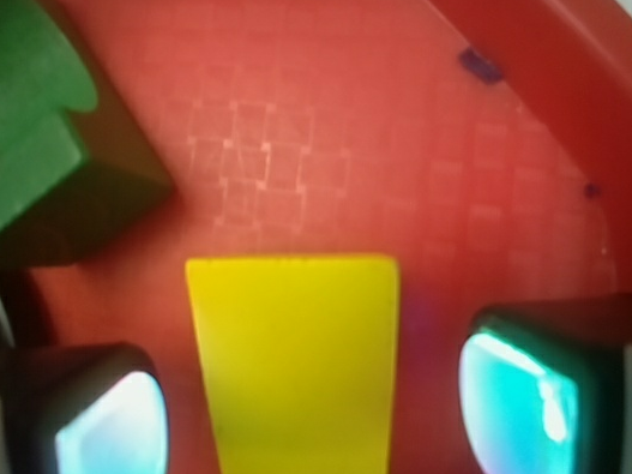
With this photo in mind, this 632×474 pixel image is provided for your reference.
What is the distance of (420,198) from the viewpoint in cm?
7.9

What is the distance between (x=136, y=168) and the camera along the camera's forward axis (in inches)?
2.69

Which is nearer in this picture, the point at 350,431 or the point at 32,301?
the point at 350,431

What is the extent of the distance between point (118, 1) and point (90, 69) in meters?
0.02

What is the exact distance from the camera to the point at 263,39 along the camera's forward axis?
0.274ft

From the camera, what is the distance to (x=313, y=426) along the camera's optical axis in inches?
2.53

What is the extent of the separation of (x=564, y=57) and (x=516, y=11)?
12mm

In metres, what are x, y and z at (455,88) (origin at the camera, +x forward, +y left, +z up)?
(0.080, -0.029, 0.031)

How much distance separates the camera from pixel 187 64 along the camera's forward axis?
0.278 ft

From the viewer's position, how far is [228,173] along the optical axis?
0.272ft

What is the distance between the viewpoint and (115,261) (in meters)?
0.08

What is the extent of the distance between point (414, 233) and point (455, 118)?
25 mm

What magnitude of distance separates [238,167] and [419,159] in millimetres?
37

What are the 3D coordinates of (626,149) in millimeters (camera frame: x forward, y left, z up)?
(66, -55, 15)

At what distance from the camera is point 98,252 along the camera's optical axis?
8.4 centimetres

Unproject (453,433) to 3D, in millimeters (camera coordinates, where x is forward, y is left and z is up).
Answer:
(77, -27, -39)

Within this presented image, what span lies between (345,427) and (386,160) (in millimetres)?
50

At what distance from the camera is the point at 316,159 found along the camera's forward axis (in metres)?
0.08
